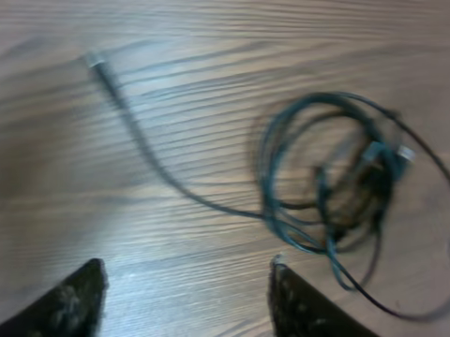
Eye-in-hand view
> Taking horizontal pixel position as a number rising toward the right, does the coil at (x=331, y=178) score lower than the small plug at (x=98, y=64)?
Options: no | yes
no
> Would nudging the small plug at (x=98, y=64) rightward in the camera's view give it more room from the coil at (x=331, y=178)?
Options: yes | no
no
